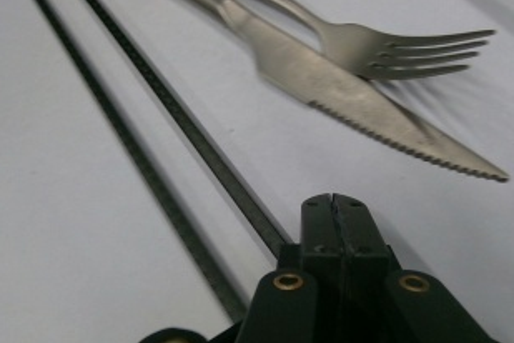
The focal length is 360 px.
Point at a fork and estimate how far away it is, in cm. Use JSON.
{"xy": [381, 55], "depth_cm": 13.5}
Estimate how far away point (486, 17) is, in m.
0.141
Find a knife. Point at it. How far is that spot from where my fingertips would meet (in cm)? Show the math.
Where the fingertips would meet: pixel (322, 224), depth ≈ 11.2 cm
Knife: pixel (293, 67), depth ≈ 13.9 cm
Forward = object depth - fingertip depth = 13.9 - 11.2 = 2.7 cm
Right of the fingertips ≈ -0.9 cm
Down from the fingertips ≈ -5.9 cm
Total distance = √(forward² + right² + down²) = √(2.7² + (-0.9)² + (-5.9)²) = 6.6 cm
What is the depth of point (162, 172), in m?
0.131
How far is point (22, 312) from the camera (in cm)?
11.8
